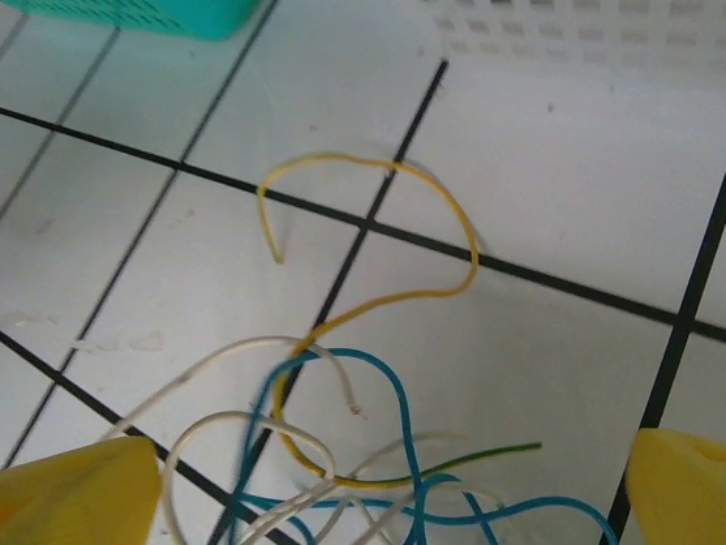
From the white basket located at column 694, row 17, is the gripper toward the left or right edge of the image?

Left

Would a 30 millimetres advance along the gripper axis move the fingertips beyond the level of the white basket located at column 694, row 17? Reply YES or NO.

NO

